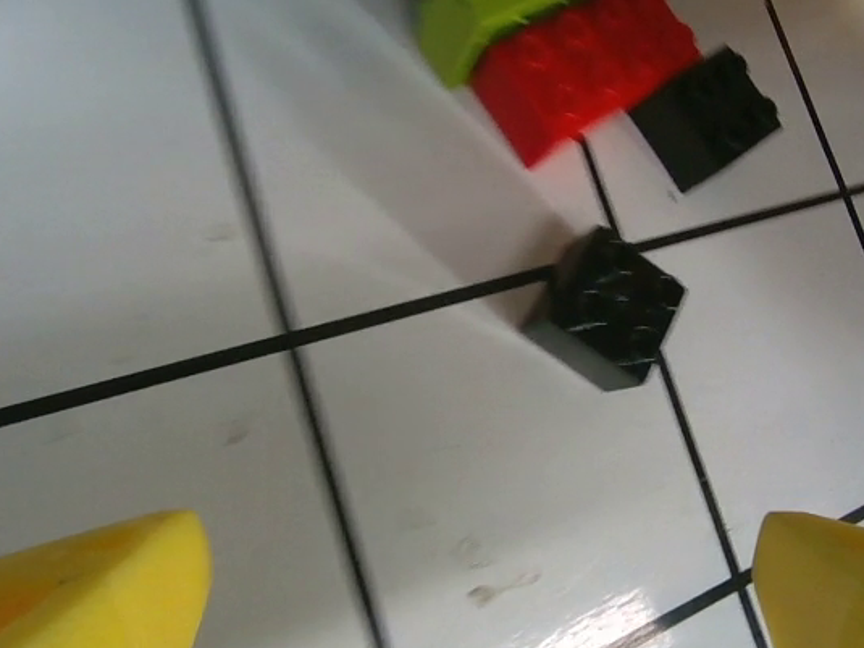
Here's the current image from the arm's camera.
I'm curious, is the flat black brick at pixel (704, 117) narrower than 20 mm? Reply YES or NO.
NO.
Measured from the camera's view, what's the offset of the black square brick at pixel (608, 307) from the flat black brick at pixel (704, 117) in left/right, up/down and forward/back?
34 mm left / 56 mm down / 25 mm back.
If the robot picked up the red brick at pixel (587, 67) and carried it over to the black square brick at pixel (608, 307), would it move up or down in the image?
Down.
